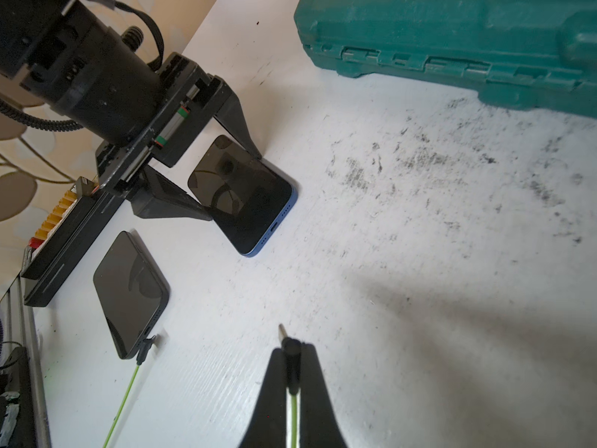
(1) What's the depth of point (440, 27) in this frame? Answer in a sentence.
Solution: The depth of point (440, 27) is 146 mm.
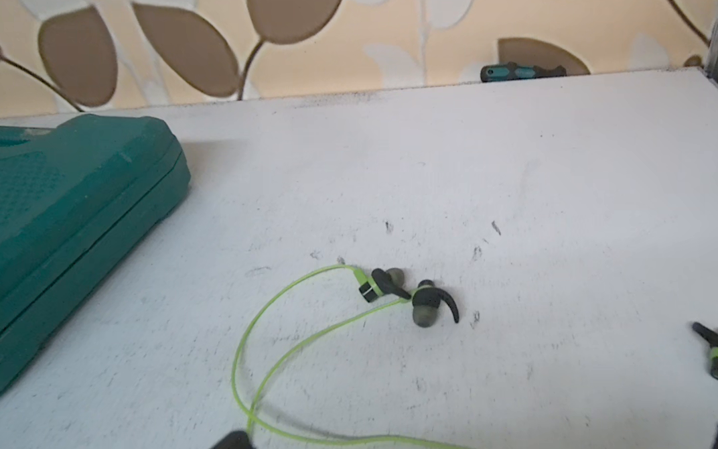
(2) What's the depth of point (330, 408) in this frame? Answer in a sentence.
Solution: The depth of point (330, 408) is 224 mm.
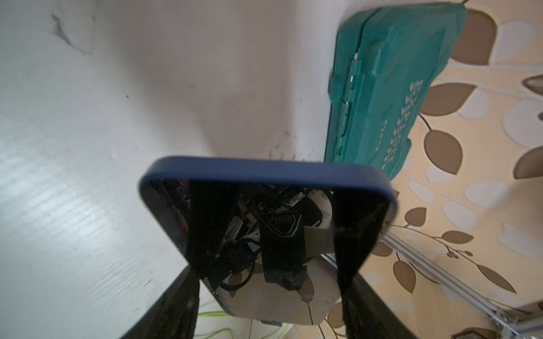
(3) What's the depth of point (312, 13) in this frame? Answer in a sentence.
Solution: The depth of point (312, 13) is 159 mm.
